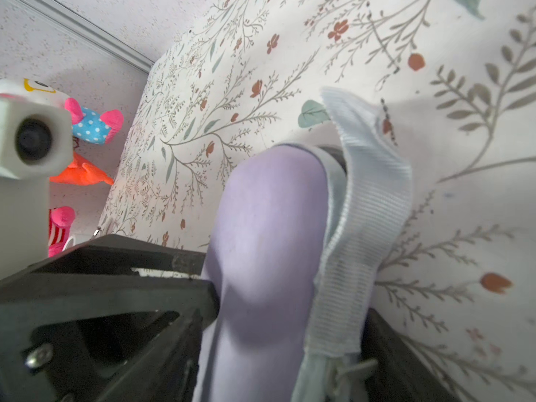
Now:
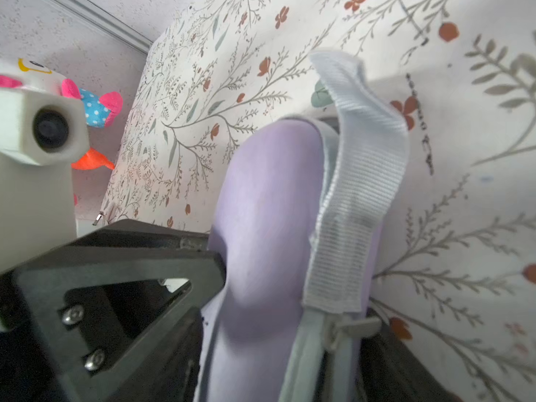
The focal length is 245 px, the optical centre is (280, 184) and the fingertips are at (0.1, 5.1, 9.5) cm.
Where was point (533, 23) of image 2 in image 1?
[485, 57]
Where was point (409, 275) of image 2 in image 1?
[383, 285]
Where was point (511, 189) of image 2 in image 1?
[470, 204]
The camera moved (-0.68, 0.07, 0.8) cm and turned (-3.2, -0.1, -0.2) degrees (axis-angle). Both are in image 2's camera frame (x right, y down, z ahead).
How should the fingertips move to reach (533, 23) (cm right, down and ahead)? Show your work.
Match in image 1: (485, 57)
Lens distortion: small
Corrected for the turn = (485, 57) rotated by (3.2, 0.1, 0.2) degrees = (493, 40)
Shift in x = 493 - 533 = -40 px
Pixels from centre = 493 - 280 = 213 px
Depth = (focal length * move right - pixels from centre * move ahead) / shift = (245 * (-0.68) - 213 * 0.8) / (-40) = (-166.6 - 170.4) / (-40) = -337 / (-40) = 8.4 cm
Right of the camera ≈ 8.7 cm
Down from the camera ≈ -5.2 cm
Offset = (right, down, depth) - fingertips = (8.7, -5.2, 8.4) - (0.1, 5.1, 9.5) = (8.6, -10.3, -1.1) cm
Would closing now pinch that exact spot? no
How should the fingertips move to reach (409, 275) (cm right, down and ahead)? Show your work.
Match in image 1: (383, 285)
Lens distortion: small
Corrected for the turn = (383, 285) rotated by (3.2, 0.1, 0.2) degrees = (381, 270)
Shift in x = 381 - 409 = -28 px
Pixels from centre = 381 - 280 = 101 px
Depth = (focal length * move right - pixels from centre * move ahead) / shift = (245 * (-0.68) - 101 * 0.8) / (-28) = (-166.6 - 80.8) / (-28) = -247.4 / (-28) = 8.8 cm
Right of the camera ≈ 4.7 cm
Down from the camera ≈ 3.1 cm
Offset = (right, down, depth) - fingertips = (4.7, 3.1, 8.8) - (0.1, 5.1, 9.5) = (4.6, -2.0, -0.7) cm
Would closing now pinch that exact spot? no
